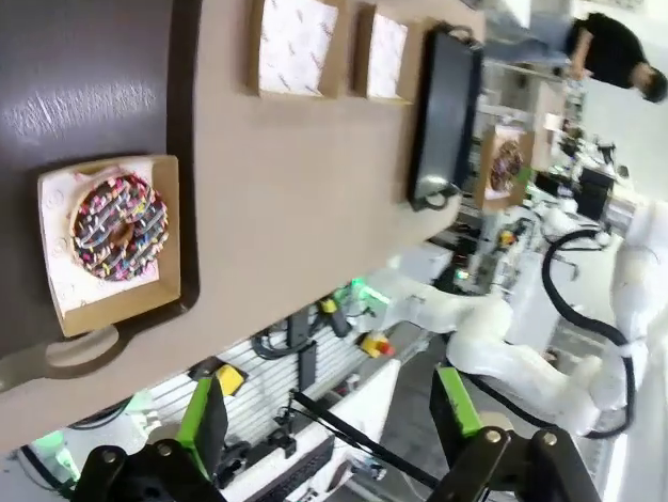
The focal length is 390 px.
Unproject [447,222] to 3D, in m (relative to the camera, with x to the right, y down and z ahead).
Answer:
(0.309, -0.077, 1.018)

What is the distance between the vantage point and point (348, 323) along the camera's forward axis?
1.002m

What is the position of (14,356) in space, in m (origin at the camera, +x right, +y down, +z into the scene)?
(-0.302, 0.098, 0.264)

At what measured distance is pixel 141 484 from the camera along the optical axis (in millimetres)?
79

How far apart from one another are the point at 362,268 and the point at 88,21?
0.602 metres

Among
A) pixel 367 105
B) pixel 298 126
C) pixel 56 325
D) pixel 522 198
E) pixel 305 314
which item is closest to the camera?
pixel 56 325

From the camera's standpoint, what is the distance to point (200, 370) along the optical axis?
0.663 meters

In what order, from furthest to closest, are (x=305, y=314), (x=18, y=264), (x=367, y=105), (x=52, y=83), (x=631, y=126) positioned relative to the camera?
(x=631, y=126), (x=305, y=314), (x=367, y=105), (x=18, y=264), (x=52, y=83)

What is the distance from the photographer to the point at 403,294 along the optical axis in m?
1.029

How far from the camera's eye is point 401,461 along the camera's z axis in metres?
0.676

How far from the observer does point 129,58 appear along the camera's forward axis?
0.898 feet

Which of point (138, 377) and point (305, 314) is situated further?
point (305, 314)

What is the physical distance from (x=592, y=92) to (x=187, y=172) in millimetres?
4354

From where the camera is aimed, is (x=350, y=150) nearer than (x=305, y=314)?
Yes

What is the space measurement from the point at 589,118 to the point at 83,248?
4500 mm

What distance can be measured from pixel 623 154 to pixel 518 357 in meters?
3.924

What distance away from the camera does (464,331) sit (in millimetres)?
911

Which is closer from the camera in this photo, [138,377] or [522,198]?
[138,377]

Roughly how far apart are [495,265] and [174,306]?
2.476 m

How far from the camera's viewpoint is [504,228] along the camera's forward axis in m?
2.403

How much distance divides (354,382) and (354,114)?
0.958 meters

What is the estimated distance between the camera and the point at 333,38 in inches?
17.95

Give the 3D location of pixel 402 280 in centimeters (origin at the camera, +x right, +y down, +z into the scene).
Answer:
(19.1, 8.1, 105.6)
